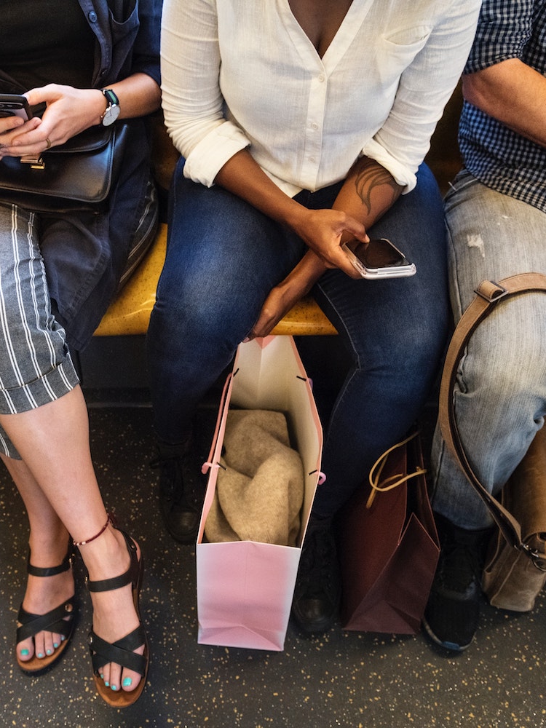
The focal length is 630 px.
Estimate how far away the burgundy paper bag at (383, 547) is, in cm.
123.3
